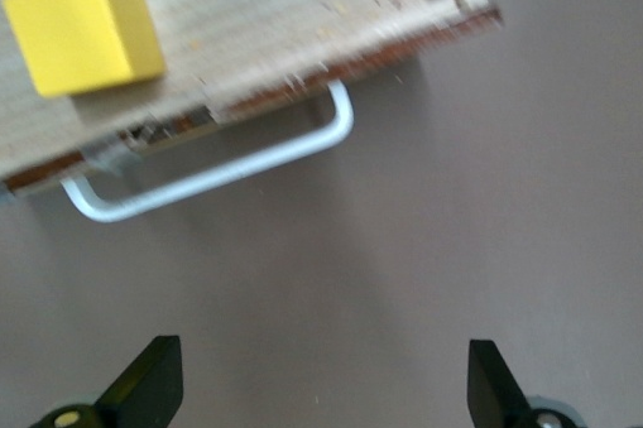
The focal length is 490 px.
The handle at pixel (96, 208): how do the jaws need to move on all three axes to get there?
0.140 m to the left, 0.026 m up and 0.120 m forward
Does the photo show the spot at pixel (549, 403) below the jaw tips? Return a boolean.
true
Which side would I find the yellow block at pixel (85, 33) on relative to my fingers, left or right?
left
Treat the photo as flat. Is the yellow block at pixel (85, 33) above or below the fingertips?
above
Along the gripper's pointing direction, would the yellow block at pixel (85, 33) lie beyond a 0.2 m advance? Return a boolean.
false
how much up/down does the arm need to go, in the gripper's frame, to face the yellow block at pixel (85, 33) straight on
0.119 m up
